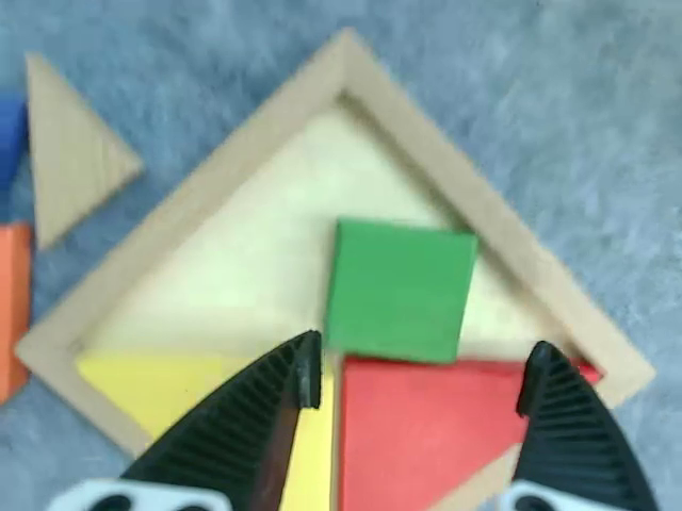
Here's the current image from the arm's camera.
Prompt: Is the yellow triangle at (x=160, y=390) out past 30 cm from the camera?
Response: no

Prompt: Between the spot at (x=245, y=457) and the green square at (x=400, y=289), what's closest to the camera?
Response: The spot at (x=245, y=457) sits closer.

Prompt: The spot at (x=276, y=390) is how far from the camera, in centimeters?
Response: Roughly 10.1 cm from the viewpoint.

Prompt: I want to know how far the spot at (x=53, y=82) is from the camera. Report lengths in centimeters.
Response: 11.1 cm or so.

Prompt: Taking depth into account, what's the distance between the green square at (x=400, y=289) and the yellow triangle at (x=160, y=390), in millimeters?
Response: My estimate is 68 mm.

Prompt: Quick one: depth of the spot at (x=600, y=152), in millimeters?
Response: It's about 126 mm away.

